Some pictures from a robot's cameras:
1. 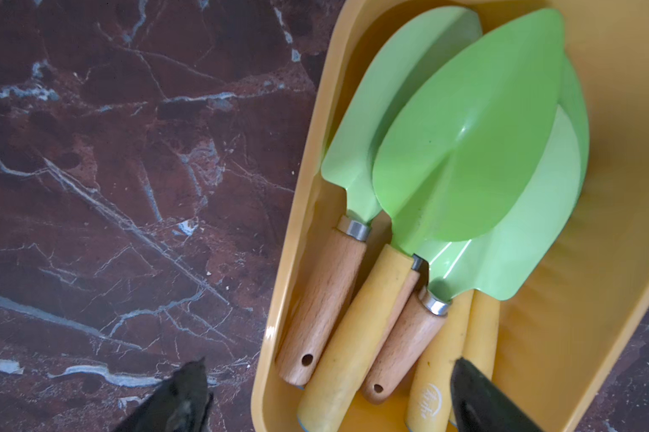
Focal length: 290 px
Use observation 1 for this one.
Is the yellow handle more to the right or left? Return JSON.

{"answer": "right"}

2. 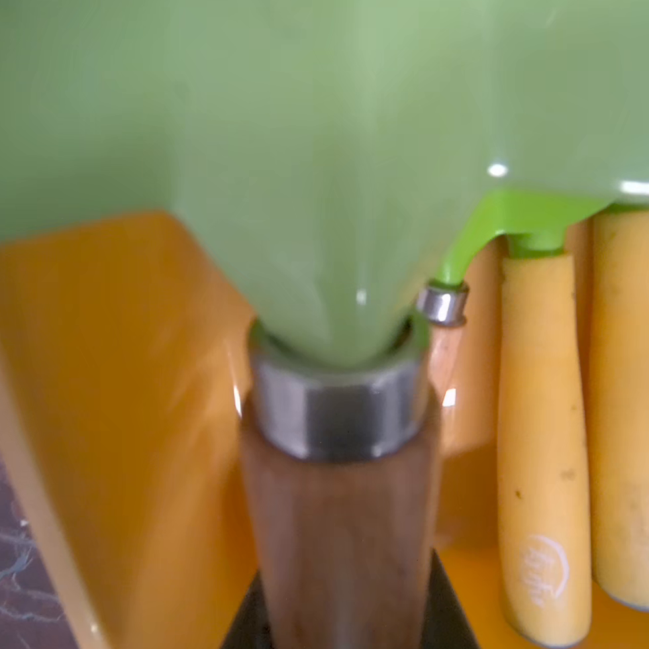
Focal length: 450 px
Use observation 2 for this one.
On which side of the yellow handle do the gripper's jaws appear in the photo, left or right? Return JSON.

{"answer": "left"}

